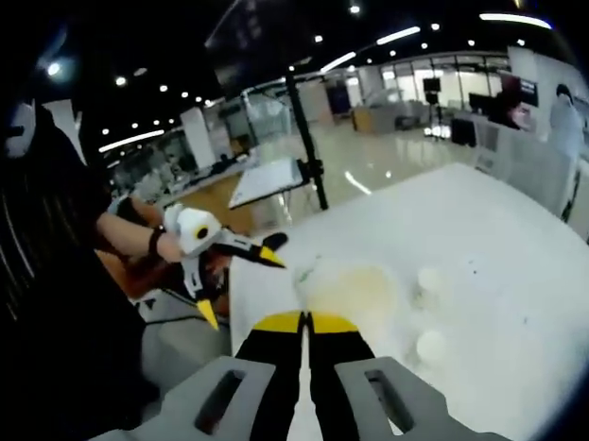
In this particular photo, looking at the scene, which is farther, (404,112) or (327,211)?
(404,112)

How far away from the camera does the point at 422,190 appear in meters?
0.676

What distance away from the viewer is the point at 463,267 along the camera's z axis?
35.0cm

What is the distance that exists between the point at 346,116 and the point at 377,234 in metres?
5.734

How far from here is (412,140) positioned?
382.2 centimetres

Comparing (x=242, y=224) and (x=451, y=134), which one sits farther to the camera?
(x=451, y=134)

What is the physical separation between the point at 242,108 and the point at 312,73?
7.716 feet

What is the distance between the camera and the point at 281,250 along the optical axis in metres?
0.620

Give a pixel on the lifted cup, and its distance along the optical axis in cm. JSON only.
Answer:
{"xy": [430, 280], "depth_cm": 28.7}

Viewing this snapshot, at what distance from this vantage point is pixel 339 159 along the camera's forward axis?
3892 mm

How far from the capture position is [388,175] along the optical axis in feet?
9.345

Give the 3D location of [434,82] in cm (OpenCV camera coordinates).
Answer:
(294.8, -299.5, 273.1)

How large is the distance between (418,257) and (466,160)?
3.710 metres

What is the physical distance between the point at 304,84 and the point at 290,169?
5720 mm

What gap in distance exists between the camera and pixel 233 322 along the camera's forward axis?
0.431 m

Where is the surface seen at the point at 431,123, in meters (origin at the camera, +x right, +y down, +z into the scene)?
(3.419, -2.485, 3.752)

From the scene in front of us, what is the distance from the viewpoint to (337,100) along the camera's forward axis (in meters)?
4.913

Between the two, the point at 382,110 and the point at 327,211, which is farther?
the point at 382,110
